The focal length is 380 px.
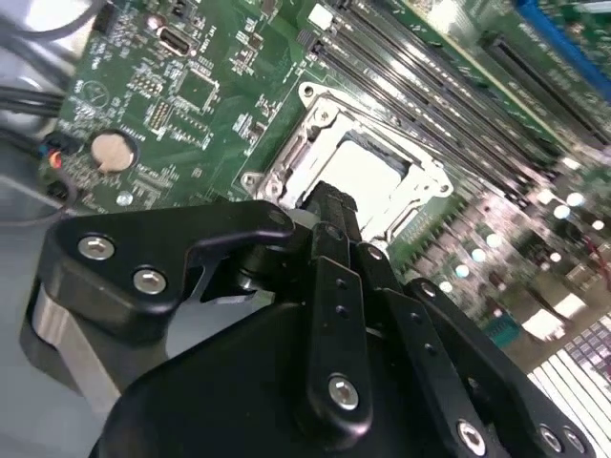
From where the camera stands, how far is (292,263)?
0.117 metres

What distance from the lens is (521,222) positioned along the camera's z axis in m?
0.231

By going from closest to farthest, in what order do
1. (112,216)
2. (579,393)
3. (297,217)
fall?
(112,216) < (297,217) < (579,393)

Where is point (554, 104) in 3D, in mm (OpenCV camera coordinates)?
(130, -63, 194)

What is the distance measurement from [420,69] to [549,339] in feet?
0.617

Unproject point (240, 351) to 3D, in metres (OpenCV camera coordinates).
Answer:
(-0.012, 0.024, 0.072)

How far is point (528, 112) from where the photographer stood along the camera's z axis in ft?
0.602

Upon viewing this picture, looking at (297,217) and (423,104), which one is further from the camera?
(423,104)

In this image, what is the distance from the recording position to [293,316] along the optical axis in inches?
3.43

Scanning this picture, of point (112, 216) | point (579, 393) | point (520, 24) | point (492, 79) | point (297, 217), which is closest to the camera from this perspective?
point (112, 216)

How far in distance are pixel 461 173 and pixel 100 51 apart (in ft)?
0.641

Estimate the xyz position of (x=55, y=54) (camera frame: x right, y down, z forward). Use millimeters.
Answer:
(-125, -87, 188)

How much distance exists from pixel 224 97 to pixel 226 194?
52mm

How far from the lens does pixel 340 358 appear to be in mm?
72

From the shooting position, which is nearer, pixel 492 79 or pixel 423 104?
pixel 492 79

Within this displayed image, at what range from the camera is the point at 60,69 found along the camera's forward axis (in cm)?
19.1

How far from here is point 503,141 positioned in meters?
0.204

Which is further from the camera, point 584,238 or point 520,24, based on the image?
point 584,238

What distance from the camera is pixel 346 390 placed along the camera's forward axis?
66mm

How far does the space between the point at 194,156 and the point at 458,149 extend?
143 mm

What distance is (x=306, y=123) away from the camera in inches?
7.53

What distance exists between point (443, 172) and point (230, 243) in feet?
0.505
